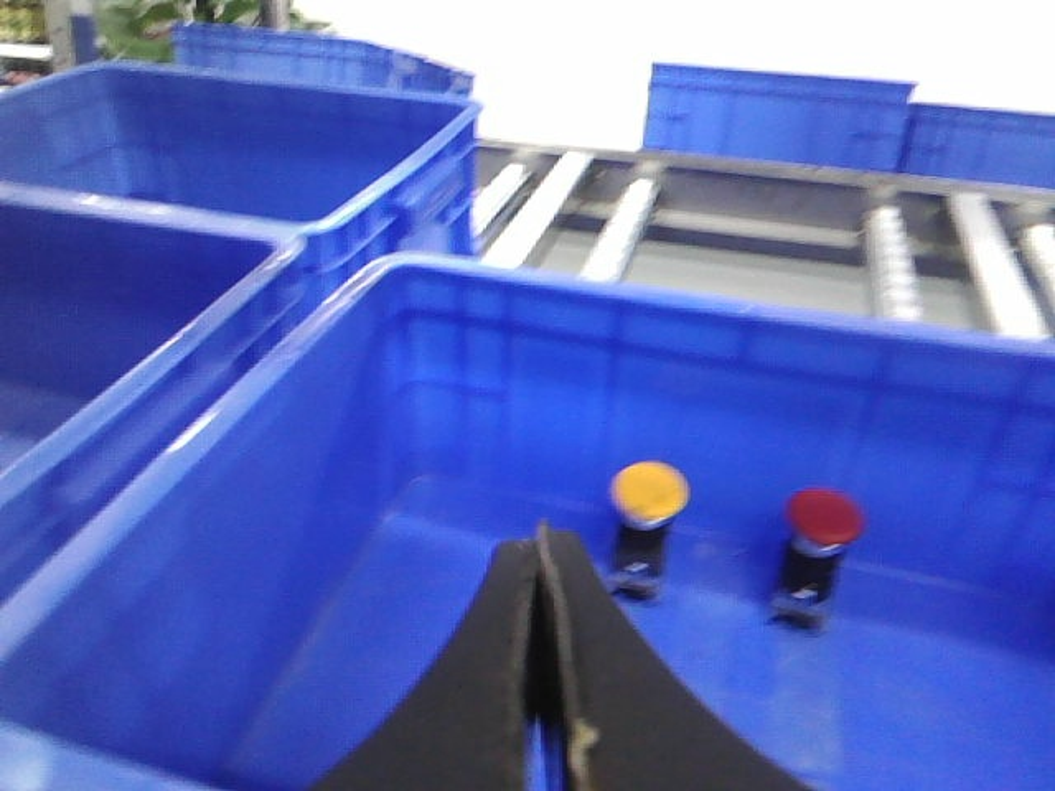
the yellow-orange mushroom-head button @ <650, 490> - width - 4 centimetres
estimated 3D distance, the large blue ribbed crate @ <221, 635> to the blue plastic bin @ <704, 111> - 108 centimetres
camera depth of the blue plastic bin @ <704, 111> - 122 centimetres
